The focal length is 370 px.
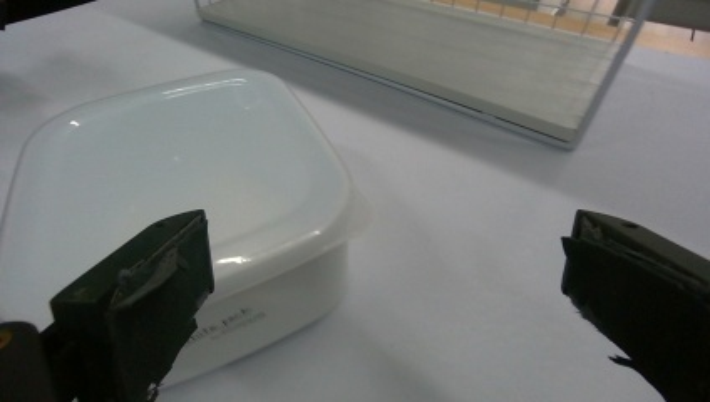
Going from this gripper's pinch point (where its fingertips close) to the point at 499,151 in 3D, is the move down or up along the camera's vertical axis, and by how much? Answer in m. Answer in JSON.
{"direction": "up", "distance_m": 0.039}

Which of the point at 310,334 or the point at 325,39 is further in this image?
the point at 325,39

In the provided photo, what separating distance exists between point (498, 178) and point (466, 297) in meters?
0.09

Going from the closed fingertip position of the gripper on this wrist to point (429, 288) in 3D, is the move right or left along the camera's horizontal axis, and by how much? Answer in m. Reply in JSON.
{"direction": "right", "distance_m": 0.027}

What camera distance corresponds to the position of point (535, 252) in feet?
0.61

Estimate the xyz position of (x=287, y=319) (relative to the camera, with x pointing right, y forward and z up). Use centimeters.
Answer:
(-3.0, 16.1, -5.2)

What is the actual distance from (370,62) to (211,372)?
0.815ft

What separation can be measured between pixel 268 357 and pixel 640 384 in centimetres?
14.8

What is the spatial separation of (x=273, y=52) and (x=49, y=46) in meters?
0.23

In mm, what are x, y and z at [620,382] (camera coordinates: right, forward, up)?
(105, 142, -72)

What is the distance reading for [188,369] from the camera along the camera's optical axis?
0.475 ft

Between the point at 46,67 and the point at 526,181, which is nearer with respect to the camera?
the point at 526,181

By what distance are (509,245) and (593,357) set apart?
6.0 cm

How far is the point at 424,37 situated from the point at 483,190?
0.599 feet

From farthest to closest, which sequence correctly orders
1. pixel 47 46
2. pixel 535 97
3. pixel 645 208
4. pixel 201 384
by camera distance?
1. pixel 47 46
2. pixel 535 97
3. pixel 645 208
4. pixel 201 384

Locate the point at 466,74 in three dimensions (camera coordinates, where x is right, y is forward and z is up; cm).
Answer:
(8.7, 28.3, 9.8)

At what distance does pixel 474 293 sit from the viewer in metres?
0.17

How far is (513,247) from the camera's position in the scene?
0.617 feet

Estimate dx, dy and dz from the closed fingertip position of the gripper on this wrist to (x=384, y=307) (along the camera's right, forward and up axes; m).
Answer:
(0.005, 0.054, -0.042)

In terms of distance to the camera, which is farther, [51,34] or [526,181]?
[51,34]

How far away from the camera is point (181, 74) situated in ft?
1.05

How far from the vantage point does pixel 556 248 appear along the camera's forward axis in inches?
7.35

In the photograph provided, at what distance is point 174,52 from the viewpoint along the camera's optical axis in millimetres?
350

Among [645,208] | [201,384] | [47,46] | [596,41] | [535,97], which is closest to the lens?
[201,384]

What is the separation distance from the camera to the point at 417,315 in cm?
16.3

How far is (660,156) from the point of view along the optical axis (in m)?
0.23

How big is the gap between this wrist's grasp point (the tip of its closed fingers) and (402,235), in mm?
85
